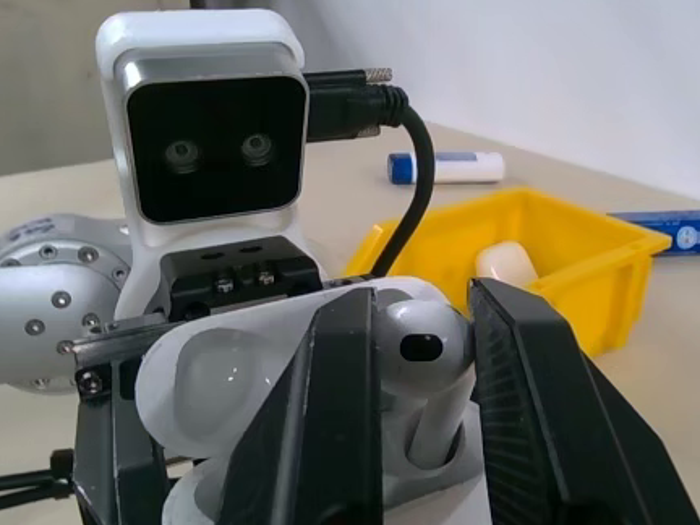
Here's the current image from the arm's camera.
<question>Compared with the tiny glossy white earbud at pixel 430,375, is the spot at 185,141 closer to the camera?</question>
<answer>no</answer>
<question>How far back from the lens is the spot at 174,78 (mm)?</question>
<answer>145mm from the camera.</answer>
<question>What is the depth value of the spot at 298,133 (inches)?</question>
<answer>Maybe 6.7in.</answer>
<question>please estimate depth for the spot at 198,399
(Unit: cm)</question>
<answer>Close to 10.1cm.</answer>
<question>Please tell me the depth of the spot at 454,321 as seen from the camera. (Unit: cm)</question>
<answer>Approximately 9.4cm.</answer>
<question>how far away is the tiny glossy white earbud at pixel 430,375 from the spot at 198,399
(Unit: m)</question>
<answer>Looks like 0.037m.</answer>
